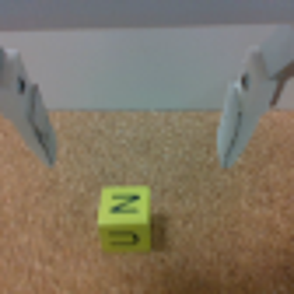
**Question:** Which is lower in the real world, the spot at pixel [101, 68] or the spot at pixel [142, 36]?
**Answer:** The spot at pixel [101, 68] is lower.

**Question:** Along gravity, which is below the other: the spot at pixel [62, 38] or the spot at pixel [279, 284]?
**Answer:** It's the spot at pixel [279, 284].

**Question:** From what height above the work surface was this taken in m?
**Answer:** It's 0.239 meters up.

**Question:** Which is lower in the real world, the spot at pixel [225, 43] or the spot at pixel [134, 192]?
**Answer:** It's the spot at pixel [134, 192].

